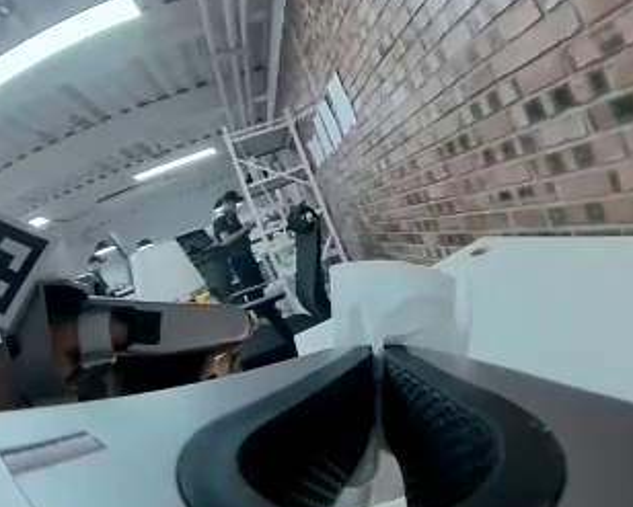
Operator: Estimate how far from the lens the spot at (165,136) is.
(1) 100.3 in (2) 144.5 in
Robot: (2) 144.5 in
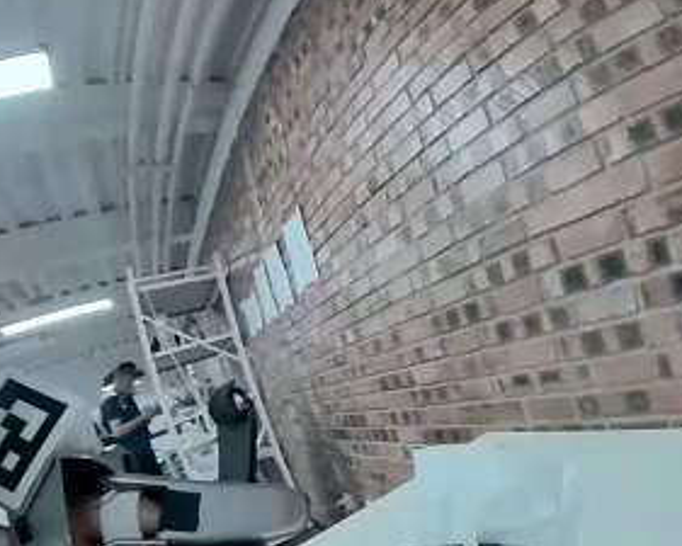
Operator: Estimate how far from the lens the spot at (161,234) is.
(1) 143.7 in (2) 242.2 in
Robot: (1) 143.7 in
